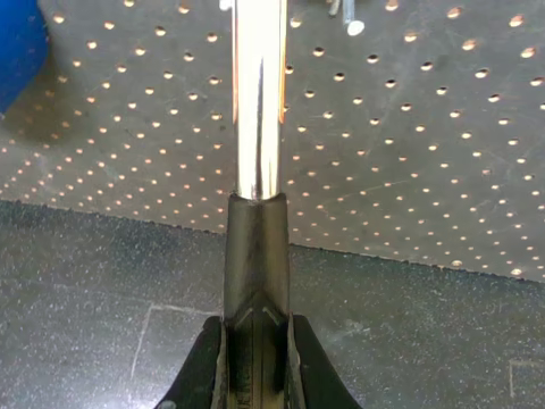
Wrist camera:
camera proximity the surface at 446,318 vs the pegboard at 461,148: the pegboard at 461,148
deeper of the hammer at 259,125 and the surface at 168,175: the surface at 168,175
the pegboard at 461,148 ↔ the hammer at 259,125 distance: 18.1 cm
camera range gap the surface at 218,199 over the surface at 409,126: 8.6 cm
